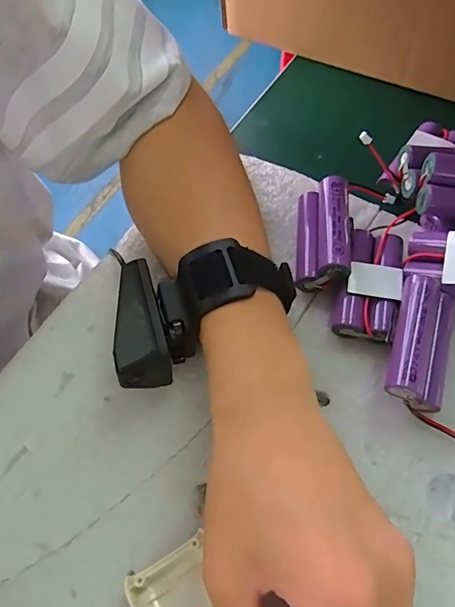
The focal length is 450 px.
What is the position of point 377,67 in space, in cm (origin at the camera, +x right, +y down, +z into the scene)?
(12.0, -18.8, 36.0)

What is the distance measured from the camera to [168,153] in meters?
0.268

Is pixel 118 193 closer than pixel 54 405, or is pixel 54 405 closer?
pixel 54 405

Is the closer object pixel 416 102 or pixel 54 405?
pixel 54 405

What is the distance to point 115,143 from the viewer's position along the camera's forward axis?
27.8cm

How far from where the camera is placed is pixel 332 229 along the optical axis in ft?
0.855

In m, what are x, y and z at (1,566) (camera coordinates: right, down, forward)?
(-0.110, 0.128, 0.220)

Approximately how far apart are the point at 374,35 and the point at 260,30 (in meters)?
0.118

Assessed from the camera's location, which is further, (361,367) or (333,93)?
(333,93)

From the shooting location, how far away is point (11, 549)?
22.3 cm

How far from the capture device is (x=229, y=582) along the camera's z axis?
165 millimetres

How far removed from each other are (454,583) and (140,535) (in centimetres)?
14.7

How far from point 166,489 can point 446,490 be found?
14.1 cm

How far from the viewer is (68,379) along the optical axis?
0.263 m

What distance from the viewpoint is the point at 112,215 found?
1.326 metres

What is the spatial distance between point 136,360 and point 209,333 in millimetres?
40

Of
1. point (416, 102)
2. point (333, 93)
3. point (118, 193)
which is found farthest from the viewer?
point (118, 193)

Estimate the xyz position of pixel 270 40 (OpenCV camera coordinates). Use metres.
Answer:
(0.039, -0.235, 0.403)

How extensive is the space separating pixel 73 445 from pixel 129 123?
0.617 ft

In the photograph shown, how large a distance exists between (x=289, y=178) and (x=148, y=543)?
9.65 inches

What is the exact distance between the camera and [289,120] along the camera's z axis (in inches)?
19.01

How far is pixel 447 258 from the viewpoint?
0.250 metres

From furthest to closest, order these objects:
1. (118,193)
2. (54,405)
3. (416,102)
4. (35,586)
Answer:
(118,193) → (416,102) → (54,405) → (35,586)
